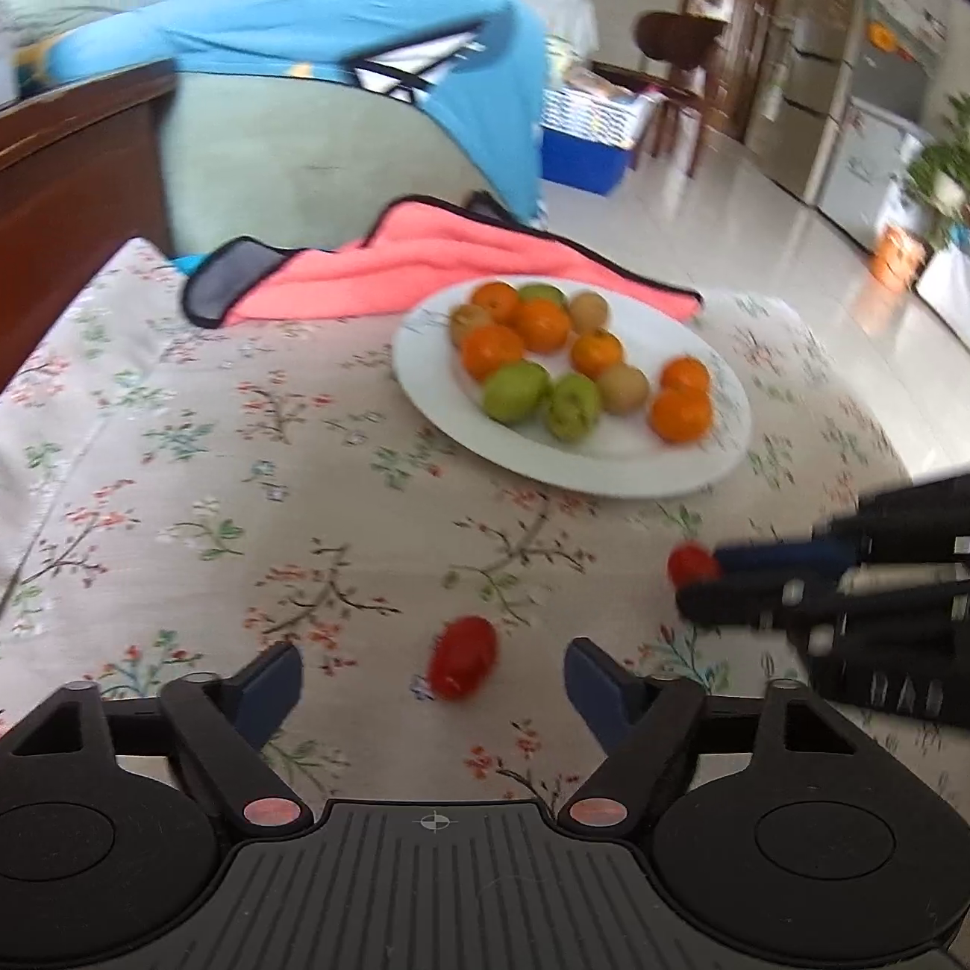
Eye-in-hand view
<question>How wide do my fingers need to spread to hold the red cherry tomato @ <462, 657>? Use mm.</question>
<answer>22 millimeters</answer>
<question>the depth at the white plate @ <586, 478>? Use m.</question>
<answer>0.238 meters</answer>
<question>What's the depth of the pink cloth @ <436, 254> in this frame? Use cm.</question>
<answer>34.6 centimeters</answer>
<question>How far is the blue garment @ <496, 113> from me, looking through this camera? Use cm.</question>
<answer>33.8 centimeters</answer>
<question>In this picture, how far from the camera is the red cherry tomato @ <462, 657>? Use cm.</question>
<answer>18.0 centimeters</answer>
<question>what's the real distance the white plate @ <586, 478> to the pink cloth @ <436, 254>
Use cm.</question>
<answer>20.3 centimeters</answer>
